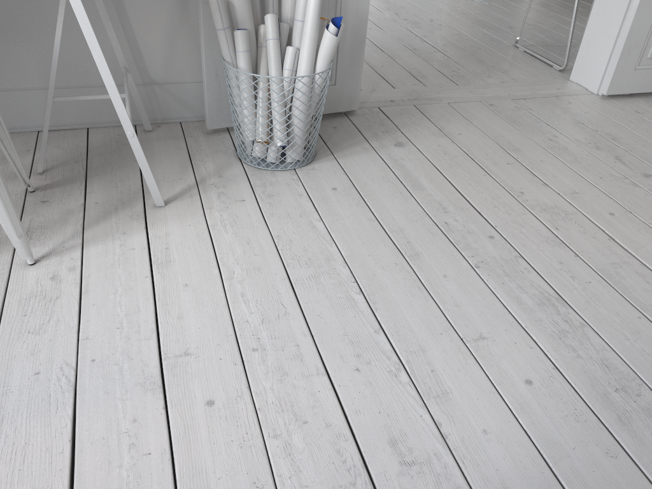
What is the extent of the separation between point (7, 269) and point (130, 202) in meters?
0.42

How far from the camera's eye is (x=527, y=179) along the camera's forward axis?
2.07m

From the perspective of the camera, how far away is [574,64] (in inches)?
129

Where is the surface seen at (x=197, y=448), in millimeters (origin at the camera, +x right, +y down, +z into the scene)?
(-244, 393, 1076)

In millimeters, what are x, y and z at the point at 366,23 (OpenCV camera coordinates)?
(159, -864, 2224)

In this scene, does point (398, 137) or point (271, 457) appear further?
point (398, 137)

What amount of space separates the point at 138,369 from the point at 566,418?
0.92m

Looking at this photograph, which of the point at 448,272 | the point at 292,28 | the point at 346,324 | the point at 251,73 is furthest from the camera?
the point at 292,28

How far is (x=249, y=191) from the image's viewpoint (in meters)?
1.86

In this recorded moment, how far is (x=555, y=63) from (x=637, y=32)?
0.64 metres

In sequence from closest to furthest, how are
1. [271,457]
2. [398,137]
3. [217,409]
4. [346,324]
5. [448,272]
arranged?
[271,457] < [217,409] < [346,324] < [448,272] < [398,137]

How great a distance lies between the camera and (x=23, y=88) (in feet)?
6.66

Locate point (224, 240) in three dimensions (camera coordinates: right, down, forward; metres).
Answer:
(-0.29, 0.00, 1.62)

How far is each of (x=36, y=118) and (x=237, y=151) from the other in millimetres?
764

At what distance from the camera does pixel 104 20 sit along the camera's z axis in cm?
192

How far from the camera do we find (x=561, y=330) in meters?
1.41

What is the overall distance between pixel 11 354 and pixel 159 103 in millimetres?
1260

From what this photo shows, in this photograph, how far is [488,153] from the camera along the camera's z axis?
87.3 inches

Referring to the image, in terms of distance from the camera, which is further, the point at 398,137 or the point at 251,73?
the point at 398,137

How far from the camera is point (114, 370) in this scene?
3.99 feet

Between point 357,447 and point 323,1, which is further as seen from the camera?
point 323,1

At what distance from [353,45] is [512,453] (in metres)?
1.67

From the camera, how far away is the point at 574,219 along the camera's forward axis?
1.86 metres
